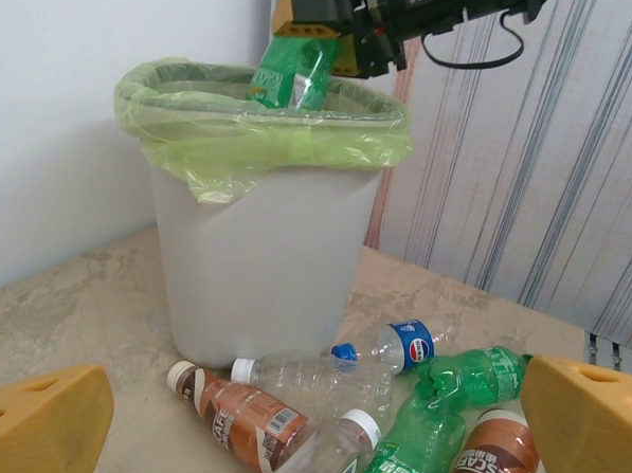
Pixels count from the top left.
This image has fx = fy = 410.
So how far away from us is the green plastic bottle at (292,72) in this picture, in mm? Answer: 355mm
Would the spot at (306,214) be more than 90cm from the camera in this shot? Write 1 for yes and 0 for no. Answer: 0
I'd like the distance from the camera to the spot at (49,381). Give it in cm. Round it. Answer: 8cm
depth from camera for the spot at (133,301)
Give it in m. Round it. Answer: 0.56m
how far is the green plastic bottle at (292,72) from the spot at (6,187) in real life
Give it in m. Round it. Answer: 0.44m
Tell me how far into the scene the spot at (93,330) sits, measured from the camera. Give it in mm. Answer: 503mm
